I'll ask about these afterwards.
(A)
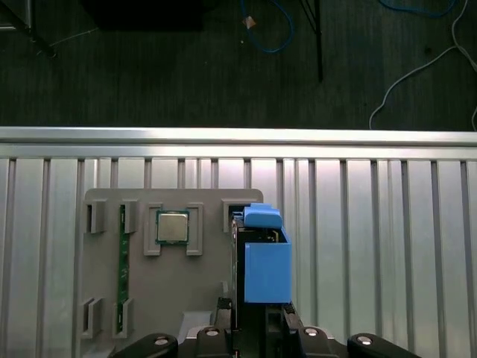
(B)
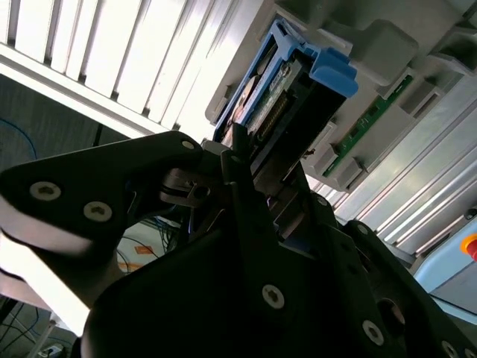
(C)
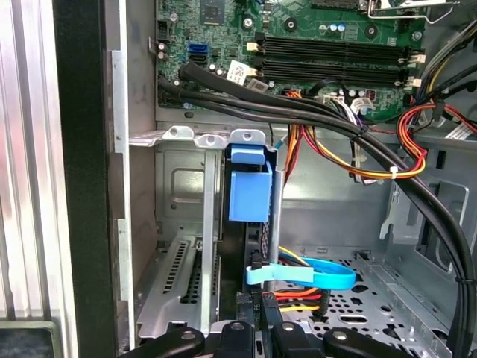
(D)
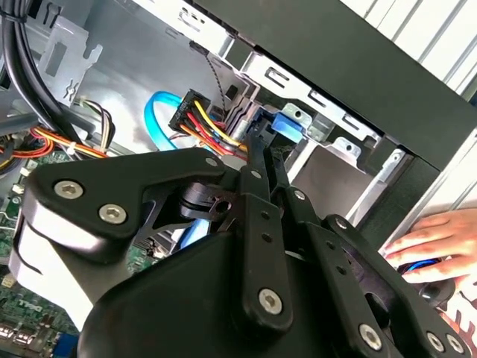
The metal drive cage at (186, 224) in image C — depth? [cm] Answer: Approx. 31.6 centimetres
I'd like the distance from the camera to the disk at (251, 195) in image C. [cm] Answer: Approx. 15.3 centimetres
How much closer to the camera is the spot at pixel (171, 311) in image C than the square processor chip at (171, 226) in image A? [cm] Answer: 13.4 centimetres
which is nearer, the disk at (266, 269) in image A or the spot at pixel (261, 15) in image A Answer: The disk at (266, 269) in image A
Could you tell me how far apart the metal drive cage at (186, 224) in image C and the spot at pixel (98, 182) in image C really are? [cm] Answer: Approx. 19.0 centimetres
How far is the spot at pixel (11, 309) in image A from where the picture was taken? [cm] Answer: Approx. 33.1 centimetres
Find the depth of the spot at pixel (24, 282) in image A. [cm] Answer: Approx. 33.3 centimetres
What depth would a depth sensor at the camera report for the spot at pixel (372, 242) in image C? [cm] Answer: Approx. 33.3 centimetres
